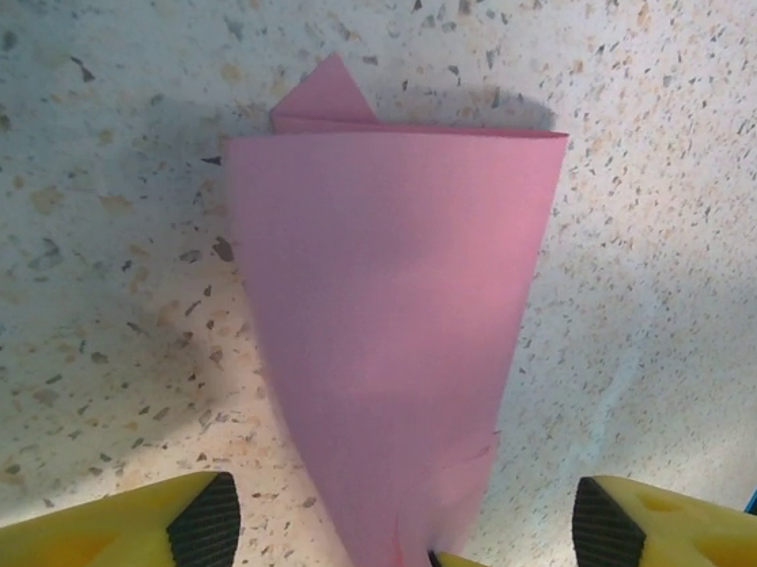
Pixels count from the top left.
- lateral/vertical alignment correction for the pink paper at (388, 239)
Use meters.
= 0.004 to the left and 0.034 up
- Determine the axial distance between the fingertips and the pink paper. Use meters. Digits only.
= 0.038
